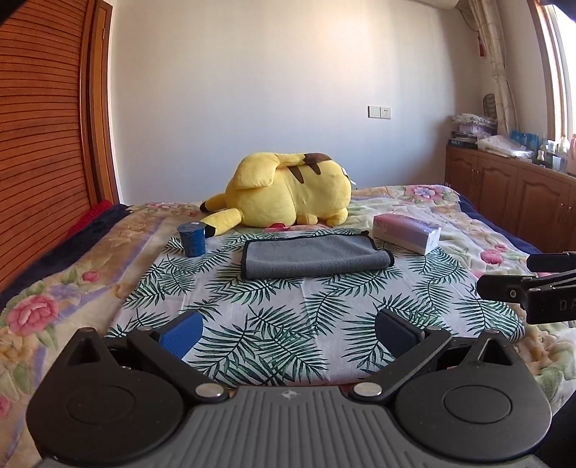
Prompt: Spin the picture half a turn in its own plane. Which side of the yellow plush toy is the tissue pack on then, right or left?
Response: left

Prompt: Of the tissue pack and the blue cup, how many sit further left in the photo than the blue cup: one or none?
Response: none

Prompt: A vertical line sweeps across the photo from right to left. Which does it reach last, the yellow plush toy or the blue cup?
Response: the blue cup

